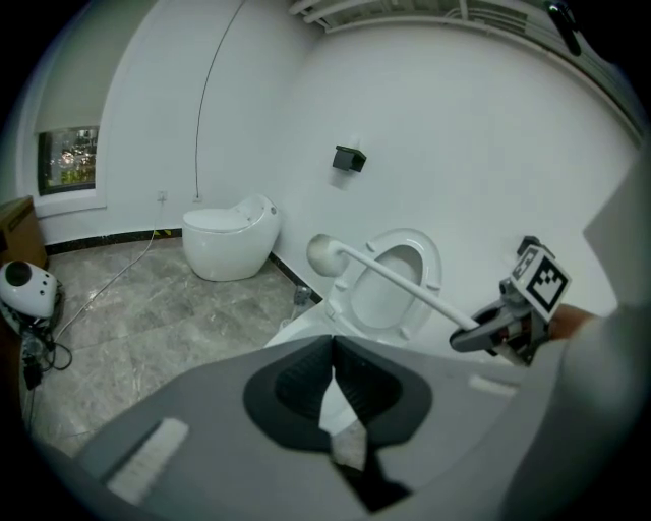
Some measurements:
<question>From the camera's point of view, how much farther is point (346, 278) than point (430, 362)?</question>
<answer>Relative to the camera, point (346, 278) is deeper than point (430, 362) by 529 mm.</answer>
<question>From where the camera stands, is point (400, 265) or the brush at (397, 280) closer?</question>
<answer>For point (400, 265) versus the brush at (397, 280), closer to the camera is the brush at (397, 280).</answer>
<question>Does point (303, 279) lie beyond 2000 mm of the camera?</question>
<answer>No.</answer>
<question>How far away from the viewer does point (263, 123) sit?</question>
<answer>Point (263, 123) is at a depth of 1153 mm.</answer>
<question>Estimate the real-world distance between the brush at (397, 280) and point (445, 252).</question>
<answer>The Euclidean distance from the brush at (397, 280) to point (445, 252) measures 652 mm.</answer>
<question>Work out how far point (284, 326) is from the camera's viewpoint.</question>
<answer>The z-distance from the camera to point (284, 326) is 931 mm.</answer>
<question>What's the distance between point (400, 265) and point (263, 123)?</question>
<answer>Straight-line distance, point (400, 265) to point (263, 123): 1745 mm.</answer>
